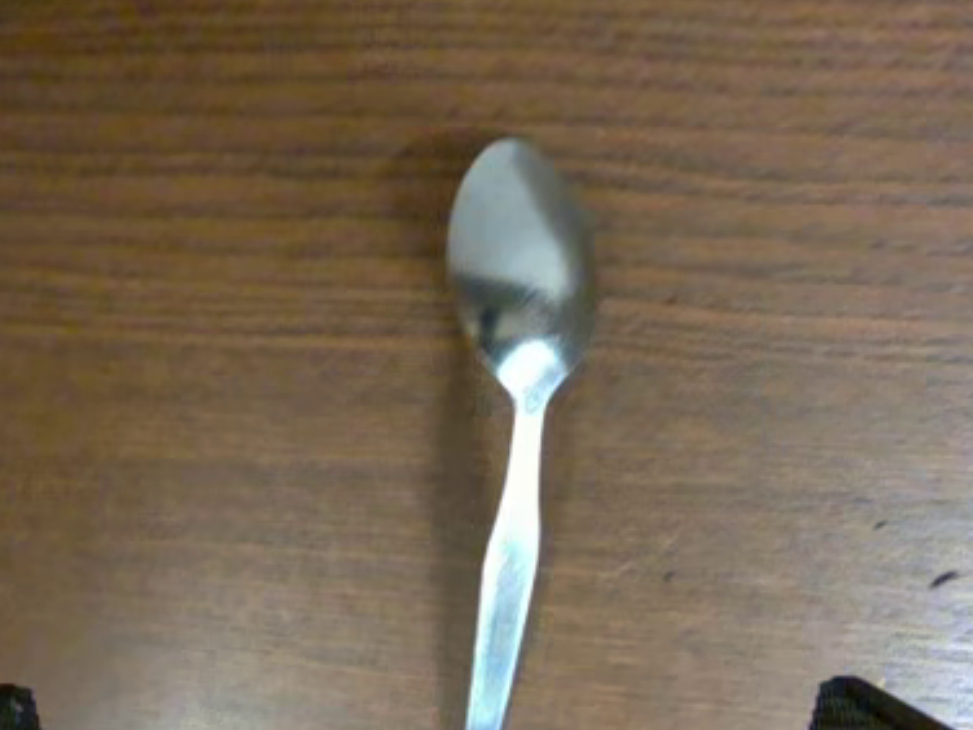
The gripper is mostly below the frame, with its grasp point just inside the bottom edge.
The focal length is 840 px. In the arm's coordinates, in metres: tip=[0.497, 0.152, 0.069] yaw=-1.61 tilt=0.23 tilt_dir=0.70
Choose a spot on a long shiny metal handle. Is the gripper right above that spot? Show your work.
Long shiny metal handle: at (513, 544)
Spot straight below the gripper: (487, 497)
Offset right in the picture: about 0.006 m
Offset up in the picture: about -0.006 m
Picture right, in the arm's axes = (cos(yaw), sin(yaw)) = (cos(-1.61), sin(-1.61)) = (-0.039, -0.999)
Picture up, in the arm's axes = (-sin(yaw), cos(yaw)) = (0.999, -0.039)
Move = offset right * picture right + offset up * picture up = 0.006 * (-0.039, -0.999) + (-0.006) * (0.999, -0.039) = (-0.006, -0.006) m
Goal = tip + move = (0.497, 0.152) + (-0.006, -0.006) = (0.491, 0.146) m
Length of the move = sqrt((-0.006)^2 + (-0.006)^2) = 0.008 m
Lined up (within 0.02 m)? 0.008 < 0.02, so yes
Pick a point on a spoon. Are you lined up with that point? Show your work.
Spoon: at (518, 231)
Spot straight below the gripper: (487, 497)
Offset right in the picture: about 0.005 m
Offset up in the picture: about 0.051 m
Picture right, in the arm's axes = (cos(yaw), sin(yaw)) = (cos(-1.61), sin(-1.61)) = (-0.039, -0.999)
Picture up, in the arm's axes = (-sin(yaw), cos(yaw)) = (0.999, -0.039)
Move = offset right * picture right + offset up * picture up = 0.005 * (-0.039, -0.999) + 0.051 * (0.999, -0.039) = (0.051, -0.007) m
Goal = tip + move = (0.497, 0.152) + (0.051, -0.007) = (0.548, 0.145) m
Length of the move = sqrt(0.051^2 + (-0.007)^2) = 0.051 m
Lined up (within 0.02 m)? 0.051 >= 0.02, so no
